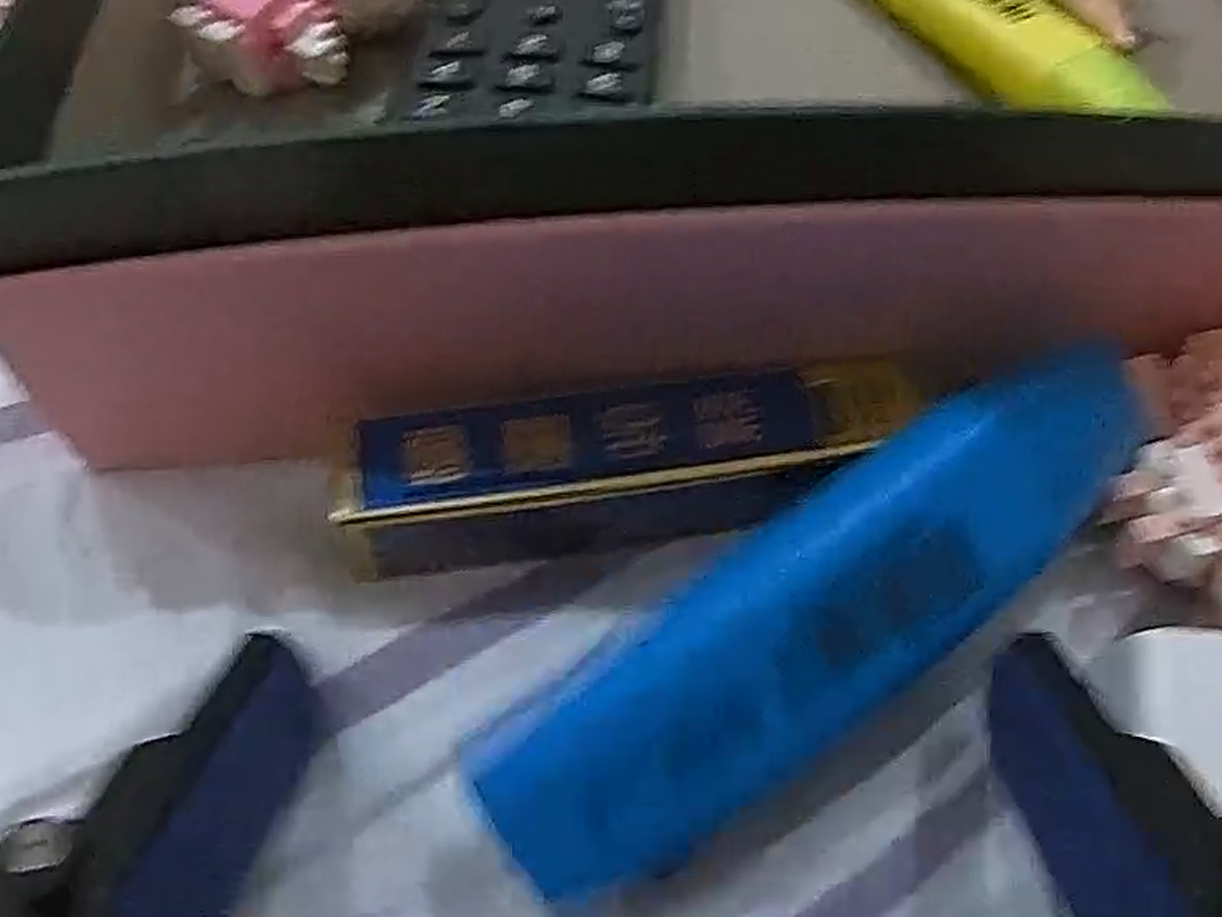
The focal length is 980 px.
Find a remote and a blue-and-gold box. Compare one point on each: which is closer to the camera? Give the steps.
Remote: at (552, 21), depth ≈ 16.2 cm
Blue-and-gold box: at (482, 484), depth ≈ 11.8 cm
Depths: 11.8 < 16.2
Answer: blue-and-gold box
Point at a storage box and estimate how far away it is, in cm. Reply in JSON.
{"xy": [245, 277], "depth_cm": 10.2}
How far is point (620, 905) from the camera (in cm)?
10.5
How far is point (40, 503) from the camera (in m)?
0.13
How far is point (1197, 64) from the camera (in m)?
0.20
